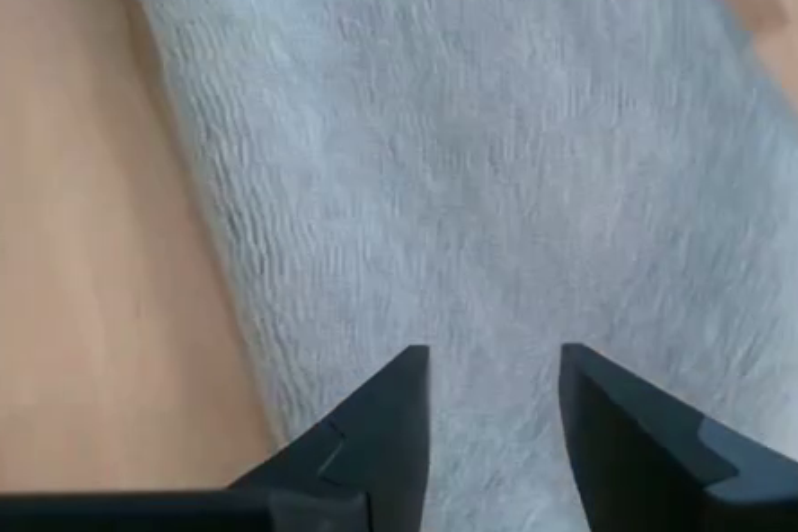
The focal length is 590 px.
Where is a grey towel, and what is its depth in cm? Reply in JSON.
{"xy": [511, 171], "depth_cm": 16.1}
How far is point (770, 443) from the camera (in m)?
0.145
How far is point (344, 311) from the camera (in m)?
0.152
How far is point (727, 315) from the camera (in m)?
0.152
